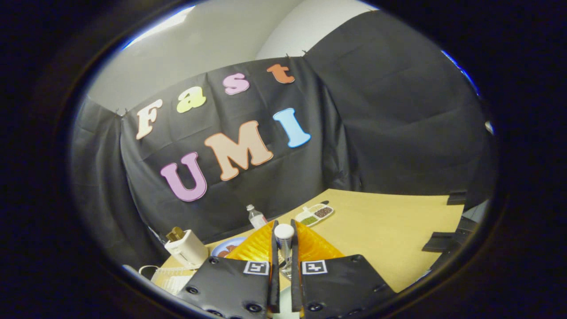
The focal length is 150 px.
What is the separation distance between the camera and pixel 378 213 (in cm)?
40.4

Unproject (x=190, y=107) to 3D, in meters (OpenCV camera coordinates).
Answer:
(-0.686, -0.472, 0.794)

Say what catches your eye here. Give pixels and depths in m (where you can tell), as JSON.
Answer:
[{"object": "water bottle", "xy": [255, 217]}, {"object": "white toaster", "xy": [186, 248], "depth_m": 0.352}, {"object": "wooden table", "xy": [390, 230], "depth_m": 0.287}, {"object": "blue plate", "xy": [227, 246], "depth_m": 0.547}]

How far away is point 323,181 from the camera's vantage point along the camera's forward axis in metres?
0.993

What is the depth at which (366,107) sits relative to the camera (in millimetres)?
845

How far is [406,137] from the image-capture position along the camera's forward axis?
0.670 m

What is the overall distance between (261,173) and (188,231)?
1.977ft

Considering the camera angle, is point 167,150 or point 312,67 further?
point 312,67

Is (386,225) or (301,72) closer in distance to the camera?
(386,225)

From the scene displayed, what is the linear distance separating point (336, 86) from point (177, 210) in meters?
1.585

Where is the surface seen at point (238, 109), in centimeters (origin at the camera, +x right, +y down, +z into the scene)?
(-33.3, -44.8, 91.0)

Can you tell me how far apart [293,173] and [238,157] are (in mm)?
384

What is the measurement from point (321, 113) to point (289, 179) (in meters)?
0.632

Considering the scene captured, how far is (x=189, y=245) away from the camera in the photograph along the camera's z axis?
38.9 cm

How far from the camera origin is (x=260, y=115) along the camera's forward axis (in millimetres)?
957

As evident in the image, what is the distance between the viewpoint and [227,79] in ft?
2.939

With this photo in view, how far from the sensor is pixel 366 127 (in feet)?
3.007

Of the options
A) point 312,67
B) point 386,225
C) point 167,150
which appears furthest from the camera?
point 312,67
